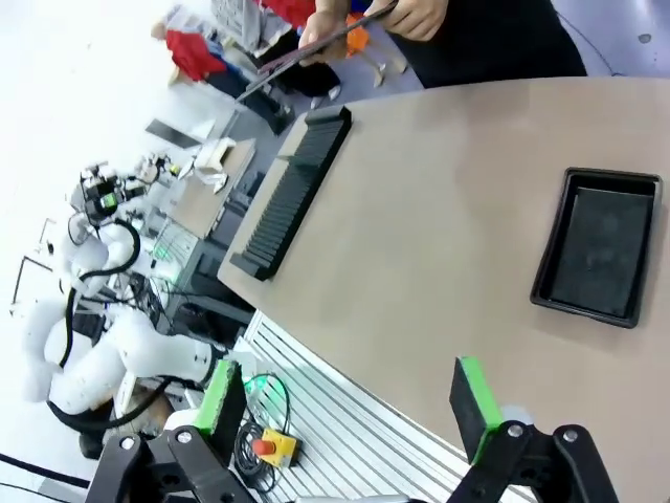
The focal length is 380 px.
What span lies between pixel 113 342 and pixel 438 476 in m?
0.79

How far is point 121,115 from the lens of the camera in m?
3.95

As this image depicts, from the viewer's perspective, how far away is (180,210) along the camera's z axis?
2466 mm

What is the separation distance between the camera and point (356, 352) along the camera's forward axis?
0.61m

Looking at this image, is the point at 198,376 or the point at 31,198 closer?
the point at 198,376

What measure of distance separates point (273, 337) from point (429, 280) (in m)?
0.63

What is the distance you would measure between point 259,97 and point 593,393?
12.811 ft

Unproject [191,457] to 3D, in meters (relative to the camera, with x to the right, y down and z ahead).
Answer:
(-0.040, 0.054, 0.088)

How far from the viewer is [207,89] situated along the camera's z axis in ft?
15.06

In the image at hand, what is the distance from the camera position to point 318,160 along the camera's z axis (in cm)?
91.5

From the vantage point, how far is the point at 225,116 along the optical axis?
4866 millimetres

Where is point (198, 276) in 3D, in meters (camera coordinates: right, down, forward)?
(-0.872, 0.104, 2.260)

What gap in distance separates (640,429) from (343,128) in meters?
0.87

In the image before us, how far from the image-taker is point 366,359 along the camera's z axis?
58.9 centimetres

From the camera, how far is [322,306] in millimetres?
718

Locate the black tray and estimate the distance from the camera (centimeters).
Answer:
(598, 246), 37.6 centimeters

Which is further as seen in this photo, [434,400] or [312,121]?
[312,121]

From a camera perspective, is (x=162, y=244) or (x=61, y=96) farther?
(x=61, y=96)
